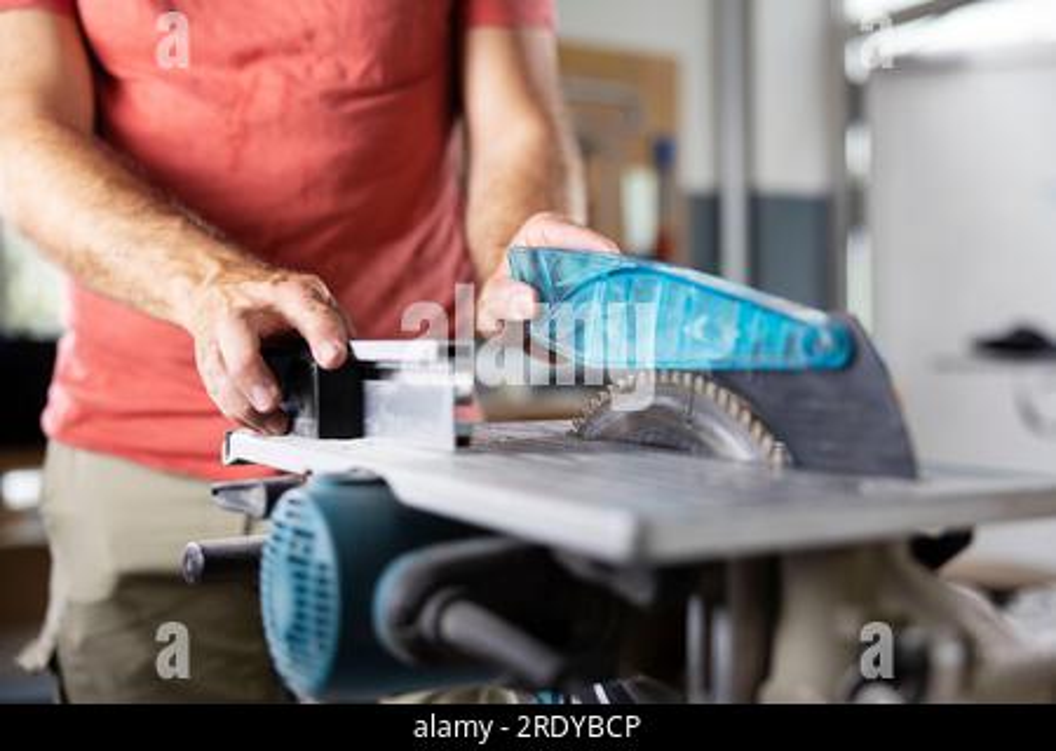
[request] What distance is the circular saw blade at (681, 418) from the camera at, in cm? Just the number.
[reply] 133.0
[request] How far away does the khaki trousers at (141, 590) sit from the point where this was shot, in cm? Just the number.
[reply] 184.9
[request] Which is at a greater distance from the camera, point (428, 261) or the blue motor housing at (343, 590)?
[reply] point (428, 261)
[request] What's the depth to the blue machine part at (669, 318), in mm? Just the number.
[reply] 1312
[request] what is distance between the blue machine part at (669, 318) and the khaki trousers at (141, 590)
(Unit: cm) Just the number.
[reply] 75.7
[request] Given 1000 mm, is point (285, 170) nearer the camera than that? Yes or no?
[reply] no
